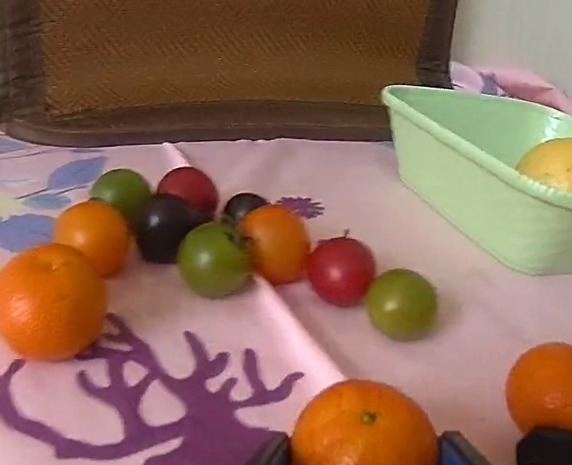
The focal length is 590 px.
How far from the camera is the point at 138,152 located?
359 mm

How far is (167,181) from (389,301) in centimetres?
11.6

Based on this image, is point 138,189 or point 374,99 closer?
point 138,189

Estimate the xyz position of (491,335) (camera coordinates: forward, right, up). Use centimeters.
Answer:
(23.4, 8.5, -4.2)

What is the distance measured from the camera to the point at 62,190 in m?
0.299

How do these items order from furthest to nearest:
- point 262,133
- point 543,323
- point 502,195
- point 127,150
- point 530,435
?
point 262,133 → point 127,150 → point 502,195 → point 543,323 → point 530,435

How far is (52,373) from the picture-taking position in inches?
7.22

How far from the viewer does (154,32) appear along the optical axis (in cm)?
42.8

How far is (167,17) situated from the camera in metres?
0.427

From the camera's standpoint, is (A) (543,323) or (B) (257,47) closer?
(A) (543,323)

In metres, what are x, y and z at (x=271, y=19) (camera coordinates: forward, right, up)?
(0.455, -0.015, 0.170)

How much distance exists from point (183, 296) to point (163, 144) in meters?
0.174

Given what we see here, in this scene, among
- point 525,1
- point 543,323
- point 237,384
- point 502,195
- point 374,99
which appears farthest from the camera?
point 525,1

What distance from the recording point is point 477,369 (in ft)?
0.703

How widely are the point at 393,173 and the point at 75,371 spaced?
0.256 metres

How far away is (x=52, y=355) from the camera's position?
17.9 cm

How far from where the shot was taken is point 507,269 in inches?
11.29

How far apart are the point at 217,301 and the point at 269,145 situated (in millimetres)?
186

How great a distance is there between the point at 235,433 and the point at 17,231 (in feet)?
0.496

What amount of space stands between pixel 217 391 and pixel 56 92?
0.318m

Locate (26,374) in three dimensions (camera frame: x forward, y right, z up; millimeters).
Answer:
(180, -88, -44)

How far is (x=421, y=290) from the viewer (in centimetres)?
21.6

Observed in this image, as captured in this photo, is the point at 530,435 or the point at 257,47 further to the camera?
the point at 257,47
